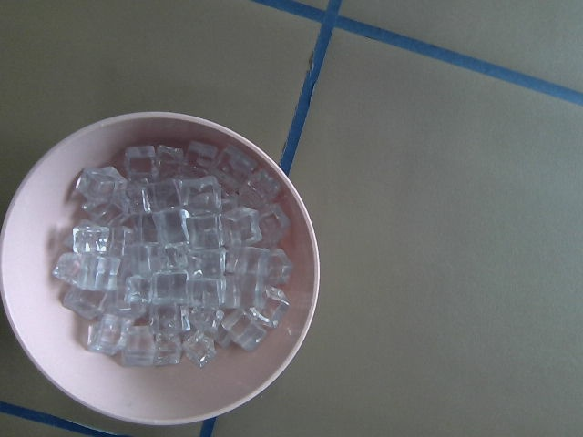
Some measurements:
the ice near 240,323 - width: 31 mm.
